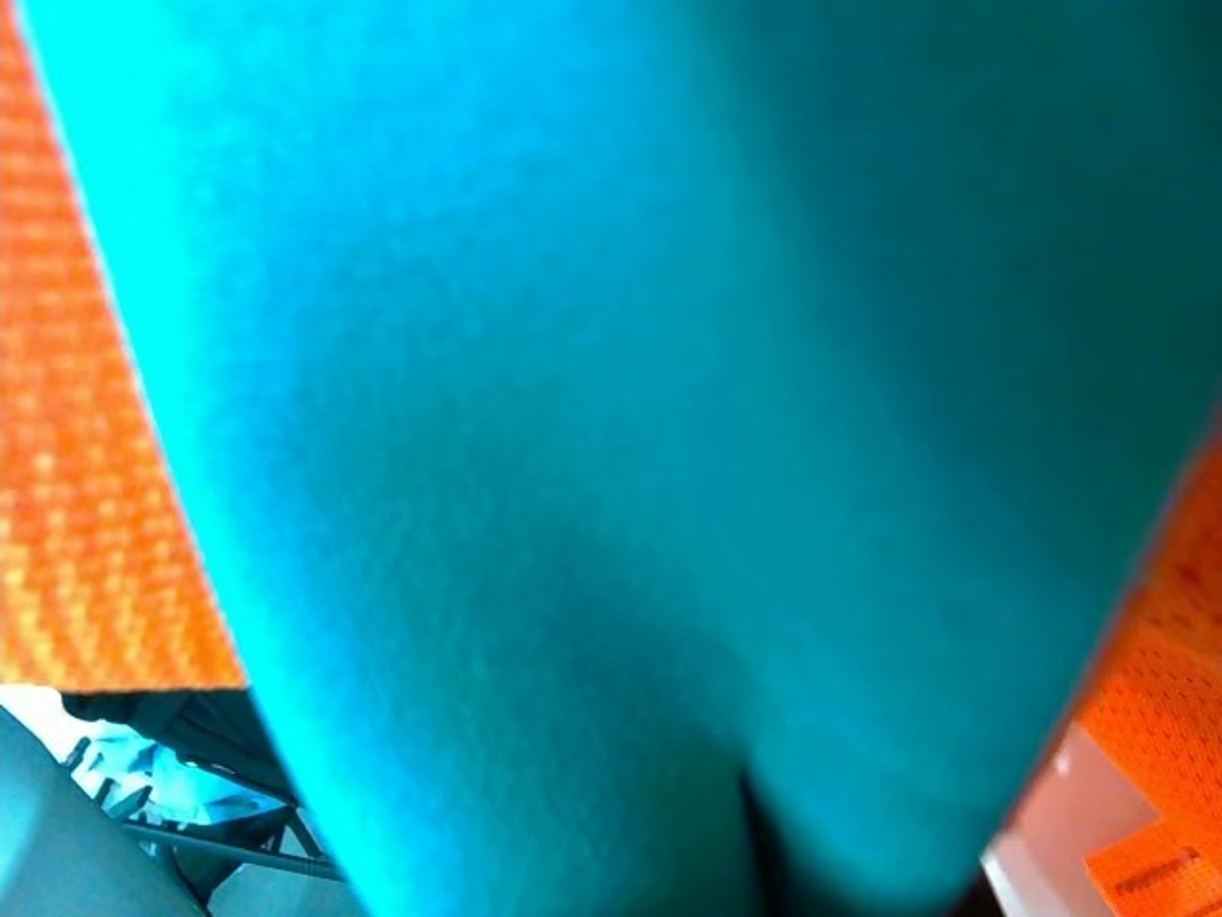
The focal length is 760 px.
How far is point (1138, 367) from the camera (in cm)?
6.1
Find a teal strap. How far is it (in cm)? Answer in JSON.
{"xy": [613, 419], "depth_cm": 5.5}
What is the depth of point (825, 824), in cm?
6.3
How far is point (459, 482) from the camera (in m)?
0.05
